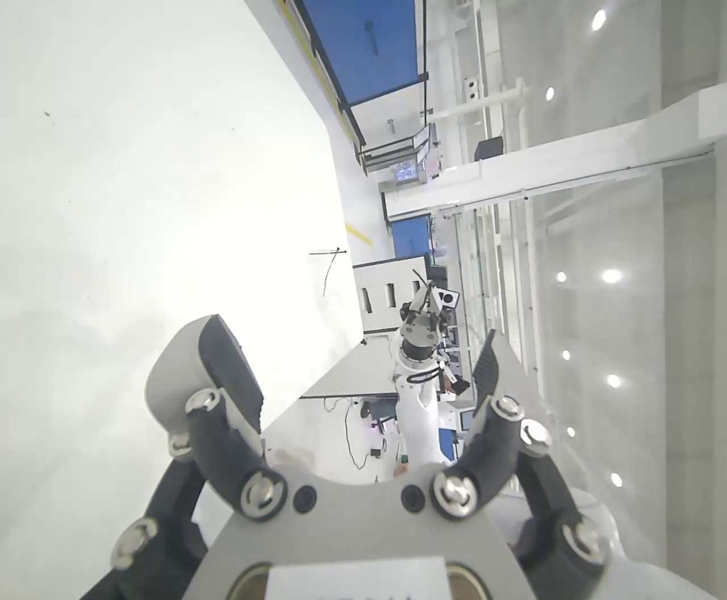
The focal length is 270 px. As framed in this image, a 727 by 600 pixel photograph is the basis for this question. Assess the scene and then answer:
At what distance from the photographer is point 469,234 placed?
4.916 meters

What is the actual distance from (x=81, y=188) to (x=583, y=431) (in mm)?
5482

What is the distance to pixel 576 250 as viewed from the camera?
3669 mm

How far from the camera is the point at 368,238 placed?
11.427ft

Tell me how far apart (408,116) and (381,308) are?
3.095 meters

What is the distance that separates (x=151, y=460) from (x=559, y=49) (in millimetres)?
5687

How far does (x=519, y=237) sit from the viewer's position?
180.79 inches

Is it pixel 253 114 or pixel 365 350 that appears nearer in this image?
pixel 253 114

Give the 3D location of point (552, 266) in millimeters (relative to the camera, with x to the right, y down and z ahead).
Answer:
(3164, -834, 4169)

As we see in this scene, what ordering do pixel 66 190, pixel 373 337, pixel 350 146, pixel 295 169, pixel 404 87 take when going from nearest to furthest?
pixel 66 190 < pixel 295 169 < pixel 373 337 < pixel 404 87 < pixel 350 146

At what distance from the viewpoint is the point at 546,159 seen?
10.448ft

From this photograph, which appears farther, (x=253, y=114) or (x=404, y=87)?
(x=404, y=87)

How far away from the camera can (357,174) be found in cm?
325.4

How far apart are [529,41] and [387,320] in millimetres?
5722

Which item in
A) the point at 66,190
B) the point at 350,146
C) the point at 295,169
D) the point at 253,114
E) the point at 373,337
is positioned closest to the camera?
the point at 66,190

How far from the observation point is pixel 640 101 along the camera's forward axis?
8.097 feet

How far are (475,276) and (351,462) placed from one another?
13.820 feet

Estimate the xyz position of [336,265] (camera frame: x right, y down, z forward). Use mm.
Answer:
(-54, -123, 615)

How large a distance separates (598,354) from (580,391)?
726 millimetres

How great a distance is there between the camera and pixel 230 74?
308mm

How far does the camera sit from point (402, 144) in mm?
3517

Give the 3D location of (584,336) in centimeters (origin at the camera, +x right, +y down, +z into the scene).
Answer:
(326.1, 27.3, 367.6)

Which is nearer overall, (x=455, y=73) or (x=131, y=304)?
(x=131, y=304)
